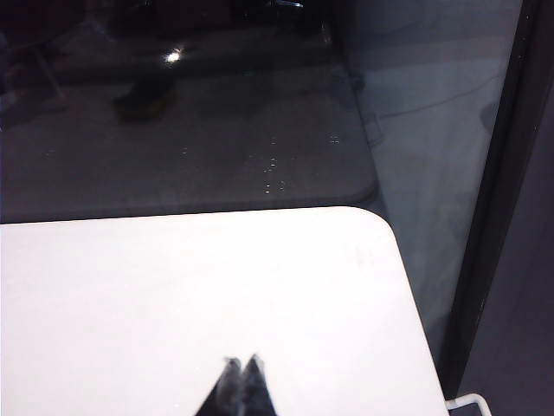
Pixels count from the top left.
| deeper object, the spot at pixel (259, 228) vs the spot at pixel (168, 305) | The spot at pixel (259, 228). |
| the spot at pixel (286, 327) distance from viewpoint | 29.8 cm. |
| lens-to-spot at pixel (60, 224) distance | 42.8 cm. |
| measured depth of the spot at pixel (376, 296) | 31.2 cm. |
